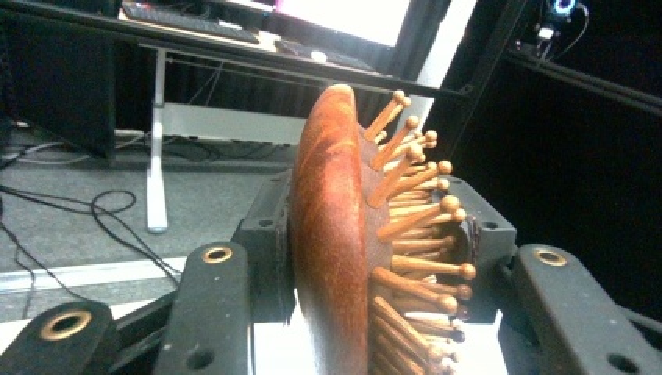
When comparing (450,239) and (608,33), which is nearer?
(450,239)

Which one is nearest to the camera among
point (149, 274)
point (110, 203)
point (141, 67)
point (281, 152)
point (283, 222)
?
point (283, 222)

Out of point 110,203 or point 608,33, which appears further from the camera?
point 110,203

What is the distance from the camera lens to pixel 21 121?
146.9 cm

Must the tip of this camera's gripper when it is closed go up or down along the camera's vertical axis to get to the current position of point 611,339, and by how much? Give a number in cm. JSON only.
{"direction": "down", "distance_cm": 1.7}

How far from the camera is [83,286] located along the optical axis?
107.4 cm

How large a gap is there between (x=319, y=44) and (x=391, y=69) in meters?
0.653

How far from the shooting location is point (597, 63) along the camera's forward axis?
3.461 feet

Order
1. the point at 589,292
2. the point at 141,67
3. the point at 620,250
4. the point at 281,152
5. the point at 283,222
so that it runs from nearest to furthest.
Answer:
the point at 589,292, the point at 283,222, the point at 620,250, the point at 141,67, the point at 281,152

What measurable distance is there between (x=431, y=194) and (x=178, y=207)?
1.575 metres

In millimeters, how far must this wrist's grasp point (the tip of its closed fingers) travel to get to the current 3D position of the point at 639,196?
1204

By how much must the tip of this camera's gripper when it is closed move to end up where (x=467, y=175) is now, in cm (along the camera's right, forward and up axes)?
(56.9, 132.0, 5.9)

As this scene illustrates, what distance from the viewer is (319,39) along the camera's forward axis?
166.6 cm

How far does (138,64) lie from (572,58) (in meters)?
1.737

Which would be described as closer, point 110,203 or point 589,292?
point 589,292

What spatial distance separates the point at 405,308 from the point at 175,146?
2074 mm

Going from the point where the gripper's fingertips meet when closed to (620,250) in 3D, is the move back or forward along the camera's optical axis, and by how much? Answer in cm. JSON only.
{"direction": "forward", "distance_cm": 87.0}

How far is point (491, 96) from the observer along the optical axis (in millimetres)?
1334

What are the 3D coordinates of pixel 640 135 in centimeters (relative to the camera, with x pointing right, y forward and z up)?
(87.2, 94.7, 14.8)

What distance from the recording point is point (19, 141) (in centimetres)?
154.1

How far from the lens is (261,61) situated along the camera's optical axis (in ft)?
3.157

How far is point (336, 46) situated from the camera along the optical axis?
1718mm

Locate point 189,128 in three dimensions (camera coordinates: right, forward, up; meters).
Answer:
(-0.644, 1.540, 0.269)

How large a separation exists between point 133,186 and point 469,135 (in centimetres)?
150.4

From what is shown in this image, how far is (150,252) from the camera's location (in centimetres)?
125.4

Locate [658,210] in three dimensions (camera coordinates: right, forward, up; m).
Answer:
(0.892, 0.919, -0.061)

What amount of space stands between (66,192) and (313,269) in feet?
5.592
